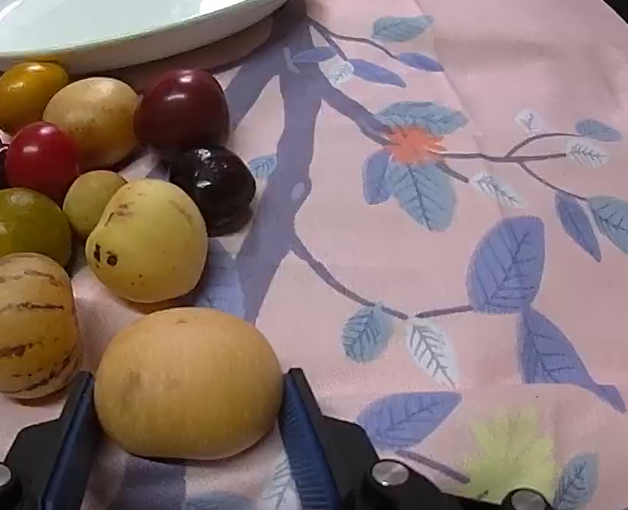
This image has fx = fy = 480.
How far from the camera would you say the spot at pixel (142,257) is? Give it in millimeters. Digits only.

132

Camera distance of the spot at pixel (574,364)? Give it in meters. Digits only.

0.143

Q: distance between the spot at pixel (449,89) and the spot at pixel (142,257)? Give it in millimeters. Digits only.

178

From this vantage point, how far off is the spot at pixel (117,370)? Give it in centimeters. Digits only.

10.1

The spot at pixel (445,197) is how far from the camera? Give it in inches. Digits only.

7.2

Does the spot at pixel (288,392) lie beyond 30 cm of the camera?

no

